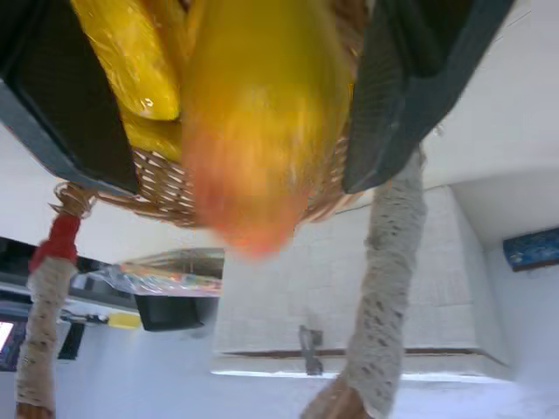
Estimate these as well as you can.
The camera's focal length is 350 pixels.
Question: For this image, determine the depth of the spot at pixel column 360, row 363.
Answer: I'd estimate 10.1 centimetres.

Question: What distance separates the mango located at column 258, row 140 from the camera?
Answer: 10.5 centimetres, roughly.

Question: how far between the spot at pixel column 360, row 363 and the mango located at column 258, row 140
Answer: ~7.3 centimetres

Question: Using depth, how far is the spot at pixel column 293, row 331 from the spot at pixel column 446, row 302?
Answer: Estimated: 16.6 centimetres.

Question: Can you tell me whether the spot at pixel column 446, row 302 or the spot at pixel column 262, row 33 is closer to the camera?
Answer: The spot at pixel column 262, row 33 is nearer.

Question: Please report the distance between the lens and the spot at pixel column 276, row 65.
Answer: The depth is 9.7 centimetres.

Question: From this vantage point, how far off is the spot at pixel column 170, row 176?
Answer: 27.0 centimetres.

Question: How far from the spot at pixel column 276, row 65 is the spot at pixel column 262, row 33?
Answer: Close to 1.0 centimetres.

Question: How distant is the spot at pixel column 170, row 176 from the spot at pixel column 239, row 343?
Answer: 24.8 centimetres or so.

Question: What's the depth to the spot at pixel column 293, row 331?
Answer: About 38.7 centimetres from the camera.

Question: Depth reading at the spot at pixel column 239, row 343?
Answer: Roughly 42.2 centimetres.

